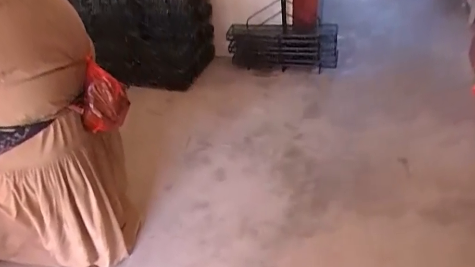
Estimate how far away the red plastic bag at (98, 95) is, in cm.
112.5
